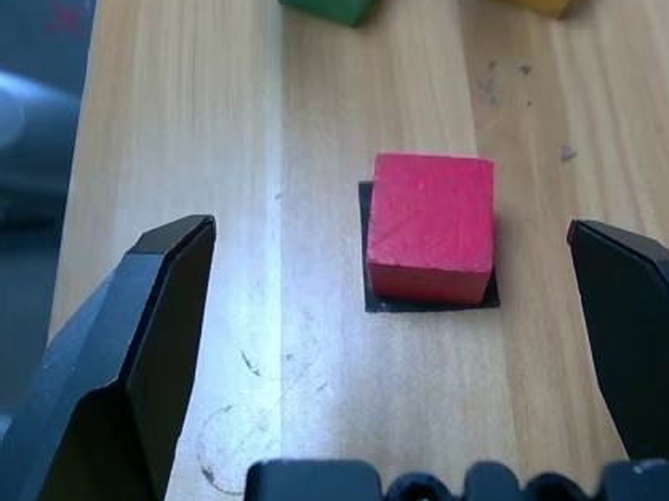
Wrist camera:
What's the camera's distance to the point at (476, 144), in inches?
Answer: 9.8 in.
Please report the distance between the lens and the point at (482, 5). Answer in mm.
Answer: It's about 275 mm away.
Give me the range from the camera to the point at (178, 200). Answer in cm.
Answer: About 25.5 cm from the camera.
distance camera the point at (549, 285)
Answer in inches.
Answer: I'd estimate 8.9 in.
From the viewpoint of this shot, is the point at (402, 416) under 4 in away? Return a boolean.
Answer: False
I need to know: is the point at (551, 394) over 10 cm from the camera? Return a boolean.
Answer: True
